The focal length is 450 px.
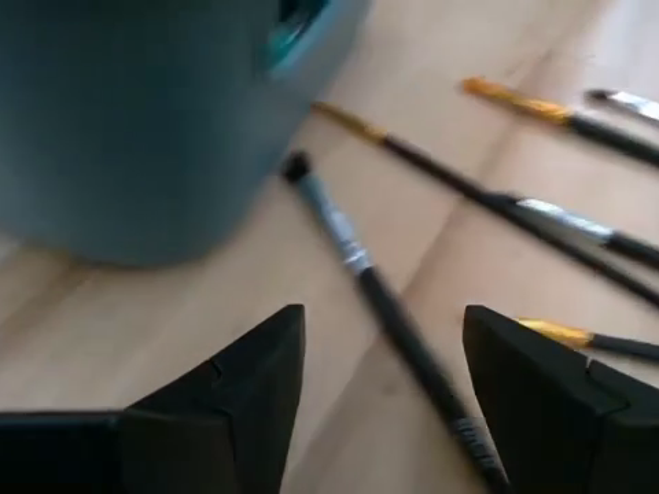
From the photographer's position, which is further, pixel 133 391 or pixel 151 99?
pixel 133 391

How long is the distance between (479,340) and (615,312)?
0.066 meters

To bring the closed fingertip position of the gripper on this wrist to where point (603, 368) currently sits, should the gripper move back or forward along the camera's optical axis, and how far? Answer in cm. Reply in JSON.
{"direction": "back", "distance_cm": 4.0}

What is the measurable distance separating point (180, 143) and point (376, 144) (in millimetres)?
90

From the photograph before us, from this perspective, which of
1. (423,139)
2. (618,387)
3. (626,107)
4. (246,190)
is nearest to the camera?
(618,387)

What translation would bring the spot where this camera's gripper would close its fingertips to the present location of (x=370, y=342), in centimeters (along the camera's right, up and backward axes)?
(-0.4, -0.5, -0.5)

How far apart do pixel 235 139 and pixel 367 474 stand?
0.257 feet

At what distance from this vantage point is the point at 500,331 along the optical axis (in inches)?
3.36

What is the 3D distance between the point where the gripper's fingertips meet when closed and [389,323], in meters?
0.008

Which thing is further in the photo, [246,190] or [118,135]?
[246,190]

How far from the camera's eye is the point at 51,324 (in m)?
0.107

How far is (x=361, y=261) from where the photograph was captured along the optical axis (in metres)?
0.127

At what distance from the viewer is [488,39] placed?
0.221m

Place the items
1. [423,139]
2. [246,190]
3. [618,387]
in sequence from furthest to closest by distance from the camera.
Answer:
[423,139], [246,190], [618,387]

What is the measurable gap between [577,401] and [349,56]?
6.73 inches

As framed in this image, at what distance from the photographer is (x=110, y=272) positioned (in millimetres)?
117

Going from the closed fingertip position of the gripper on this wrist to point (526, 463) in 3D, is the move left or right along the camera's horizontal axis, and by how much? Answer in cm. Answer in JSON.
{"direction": "right", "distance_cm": 2.0}

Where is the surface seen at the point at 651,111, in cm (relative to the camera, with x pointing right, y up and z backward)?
(15.1, 6.3, -20.1)

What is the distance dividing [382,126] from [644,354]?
112mm

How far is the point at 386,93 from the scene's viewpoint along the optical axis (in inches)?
7.09

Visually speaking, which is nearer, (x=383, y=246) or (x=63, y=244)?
(x=63, y=244)

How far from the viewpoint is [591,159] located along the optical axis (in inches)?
6.83

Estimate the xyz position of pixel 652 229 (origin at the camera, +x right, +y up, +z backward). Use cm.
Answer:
(11.7, 0.6, -15.4)

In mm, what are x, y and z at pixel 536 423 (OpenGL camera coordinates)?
(34, -29, -72)

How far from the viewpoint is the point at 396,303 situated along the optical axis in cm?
12.0

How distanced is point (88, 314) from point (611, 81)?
246 mm

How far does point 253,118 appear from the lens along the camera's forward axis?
10.3 cm
